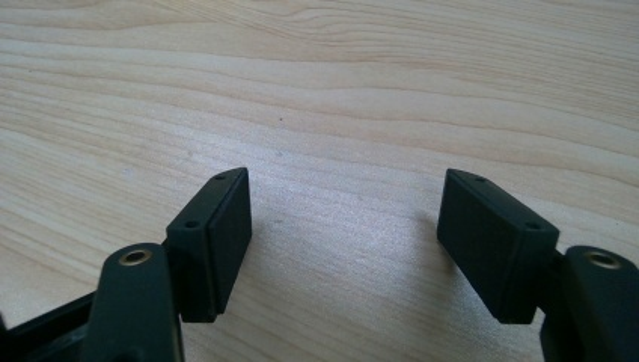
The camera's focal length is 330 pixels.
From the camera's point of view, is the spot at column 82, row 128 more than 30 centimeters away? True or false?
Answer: false
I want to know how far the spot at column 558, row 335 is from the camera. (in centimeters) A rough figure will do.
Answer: about 6 centimeters
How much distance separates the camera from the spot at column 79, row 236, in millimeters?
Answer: about 108 millimeters
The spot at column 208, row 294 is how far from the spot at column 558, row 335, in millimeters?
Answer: about 69 millimeters
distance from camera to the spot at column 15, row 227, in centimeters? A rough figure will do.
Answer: about 11 centimeters
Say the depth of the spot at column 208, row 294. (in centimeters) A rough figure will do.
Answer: about 7 centimeters
